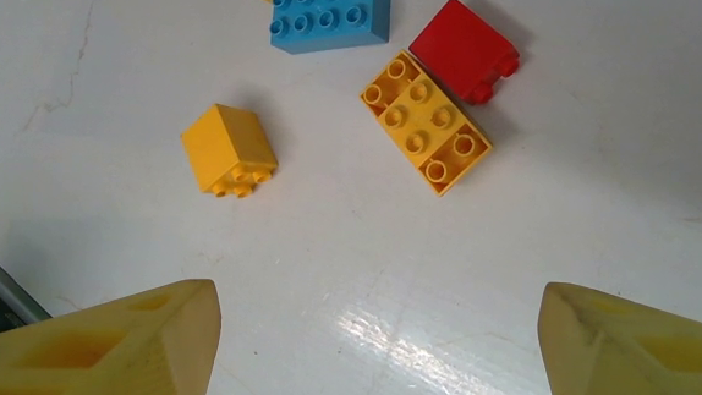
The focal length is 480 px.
Would a coin placed midway between the small yellow block at pixel column 226, row 144 and the red block at pixel column 466, row 54 be on the right of the red block at pixel column 466, row 54 in the photo?
Options: no | yes
no

A scan reads the image's pixels row by row starting from the bottom. Which does it reach first, the small yellow block at pixel column 226, row 144 or the red block at pixel column 466, row 54?
Options: the red block | the small yellow block
the small yellow block

A bar sliding in from the right side of the image would reach which one last, the red block at pixel column 466, row 54 or the small yellow block at pixel column 226, row 144?
Options: the red block | the small yellow block
the small yellow block

